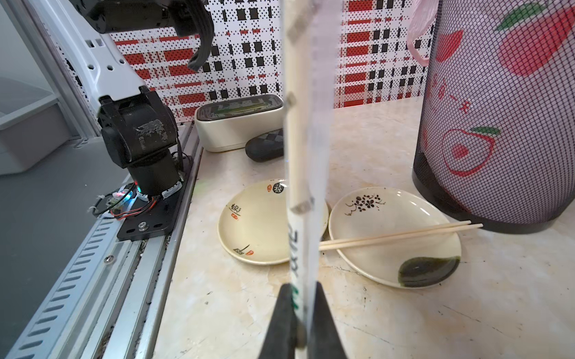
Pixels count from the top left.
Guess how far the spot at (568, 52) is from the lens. Looking through the camera, the spot at (568, 52) is about 17.5 centimeters away.
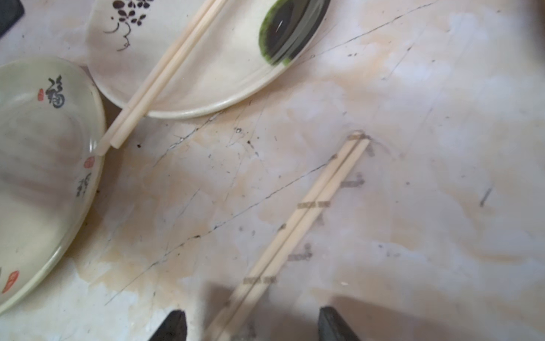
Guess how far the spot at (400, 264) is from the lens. Looking through the camera, the spot at (400, 264) is about 10.4 centimeters away.
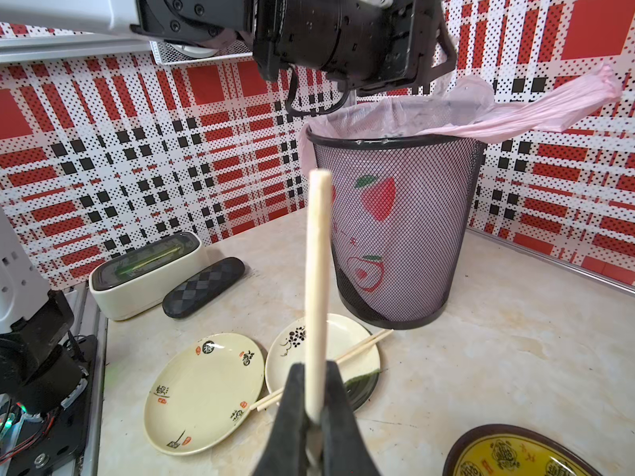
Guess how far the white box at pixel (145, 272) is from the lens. Looking through the camera, the white box at pixel (145, 272) is about 48.5 centimeters away.
